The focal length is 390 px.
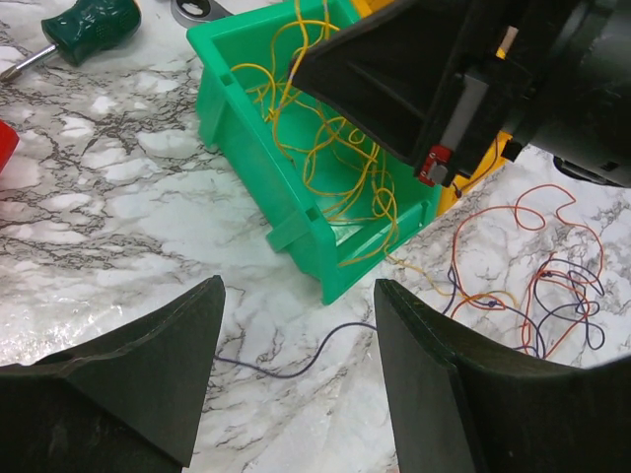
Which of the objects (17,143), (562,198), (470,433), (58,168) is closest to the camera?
(470,433)

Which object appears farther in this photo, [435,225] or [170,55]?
[435,225]

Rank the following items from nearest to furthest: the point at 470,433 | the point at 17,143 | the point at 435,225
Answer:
1. the point at 470,433
2. the point at 17,143
3. the point at 435,225

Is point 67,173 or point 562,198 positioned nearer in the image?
point 67,173

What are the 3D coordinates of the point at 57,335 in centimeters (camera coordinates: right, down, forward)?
(-14.7, 5.3, 21.6)

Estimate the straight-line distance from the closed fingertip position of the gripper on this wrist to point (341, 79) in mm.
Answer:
99

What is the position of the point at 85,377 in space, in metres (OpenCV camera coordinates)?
(-0.037, 0.022, 0.060)

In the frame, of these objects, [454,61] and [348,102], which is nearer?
[454,61]

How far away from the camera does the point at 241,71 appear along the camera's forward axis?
10.22 inches

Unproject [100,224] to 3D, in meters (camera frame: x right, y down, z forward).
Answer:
(-0.137, -0.011, 0.240)

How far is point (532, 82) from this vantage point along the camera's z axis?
12.3 centimetres

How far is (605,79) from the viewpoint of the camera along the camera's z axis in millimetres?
113

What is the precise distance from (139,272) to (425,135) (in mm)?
190

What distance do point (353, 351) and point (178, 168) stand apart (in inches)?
7.25

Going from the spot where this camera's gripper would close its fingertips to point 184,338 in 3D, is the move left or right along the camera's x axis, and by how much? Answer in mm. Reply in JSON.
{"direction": "left", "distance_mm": 30}

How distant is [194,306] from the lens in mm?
114

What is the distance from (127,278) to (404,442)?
0.197 metres

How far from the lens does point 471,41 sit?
12.4 cm

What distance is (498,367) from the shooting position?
67 mm

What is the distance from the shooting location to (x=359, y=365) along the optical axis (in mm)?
290

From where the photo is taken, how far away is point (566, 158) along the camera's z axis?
0.451 feet

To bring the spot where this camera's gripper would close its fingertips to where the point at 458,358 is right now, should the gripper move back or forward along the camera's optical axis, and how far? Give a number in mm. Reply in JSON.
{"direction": "back", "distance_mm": 74}

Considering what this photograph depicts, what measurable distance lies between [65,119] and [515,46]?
261mm

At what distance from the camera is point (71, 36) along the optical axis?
0.239 m

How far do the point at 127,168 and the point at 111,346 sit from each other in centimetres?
20.6

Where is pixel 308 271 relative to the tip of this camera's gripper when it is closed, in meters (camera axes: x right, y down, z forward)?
(-0.001, 0.003, 0.130)

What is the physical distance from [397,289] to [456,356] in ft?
0.182
